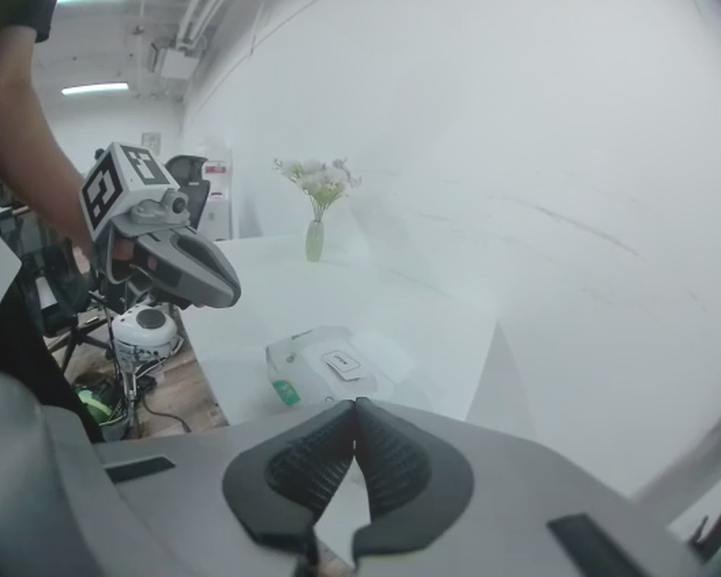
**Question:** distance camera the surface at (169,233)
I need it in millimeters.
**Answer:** Roughly 163 mm

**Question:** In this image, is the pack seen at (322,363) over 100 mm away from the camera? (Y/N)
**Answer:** Y

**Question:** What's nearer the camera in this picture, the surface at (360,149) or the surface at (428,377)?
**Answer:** The surface at (428,377)

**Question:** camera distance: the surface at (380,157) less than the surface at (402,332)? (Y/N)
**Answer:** N

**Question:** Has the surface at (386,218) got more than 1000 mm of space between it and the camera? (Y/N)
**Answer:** N

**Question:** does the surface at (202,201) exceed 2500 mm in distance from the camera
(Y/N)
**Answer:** N

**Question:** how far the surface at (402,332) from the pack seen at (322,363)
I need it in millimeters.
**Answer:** Roughly 235 mm

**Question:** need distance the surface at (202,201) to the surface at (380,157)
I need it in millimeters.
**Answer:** Roughly 1475 mm

